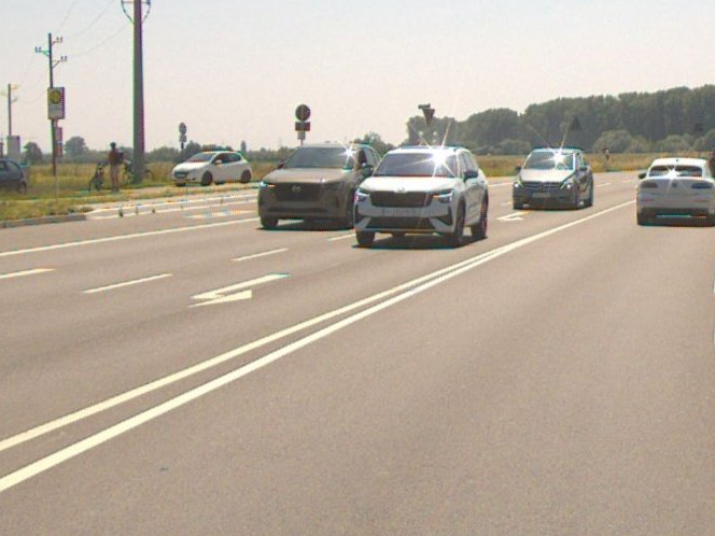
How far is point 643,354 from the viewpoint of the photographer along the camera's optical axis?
14.0m

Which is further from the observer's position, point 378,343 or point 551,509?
point 378,343

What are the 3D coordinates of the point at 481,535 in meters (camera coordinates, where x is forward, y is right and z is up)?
(7.31, 0.52, -1.06)

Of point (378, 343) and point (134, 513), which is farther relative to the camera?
point (378, 343)

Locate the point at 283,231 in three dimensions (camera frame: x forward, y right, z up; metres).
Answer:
(34.50, -1.43, 0.68)

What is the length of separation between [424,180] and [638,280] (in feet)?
28.9

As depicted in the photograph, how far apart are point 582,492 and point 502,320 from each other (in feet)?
29.0

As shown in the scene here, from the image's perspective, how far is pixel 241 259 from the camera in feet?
86.9

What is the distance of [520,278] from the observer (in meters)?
22.9

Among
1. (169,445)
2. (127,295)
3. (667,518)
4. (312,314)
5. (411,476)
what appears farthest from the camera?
(127,295)

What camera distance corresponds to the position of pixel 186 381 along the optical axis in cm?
1252

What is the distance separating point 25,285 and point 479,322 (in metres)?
6.85

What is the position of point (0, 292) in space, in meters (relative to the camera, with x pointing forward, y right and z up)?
(20.50, -4.02, -0.25)

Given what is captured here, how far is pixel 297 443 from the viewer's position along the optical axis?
9.75 m

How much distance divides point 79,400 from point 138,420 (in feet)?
3.43

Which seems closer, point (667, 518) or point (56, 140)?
point (667, 518)

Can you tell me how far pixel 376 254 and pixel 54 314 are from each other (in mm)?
10589

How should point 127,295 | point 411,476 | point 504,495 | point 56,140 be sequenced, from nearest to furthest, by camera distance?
point 504,495 < point 411,476 < point 127,295 < point 56,140

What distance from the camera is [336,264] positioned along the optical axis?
2541cm

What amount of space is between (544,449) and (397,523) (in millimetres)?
1989

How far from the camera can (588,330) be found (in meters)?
16.0

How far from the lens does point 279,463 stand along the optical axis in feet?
30.1

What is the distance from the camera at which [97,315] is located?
17594 millimetres
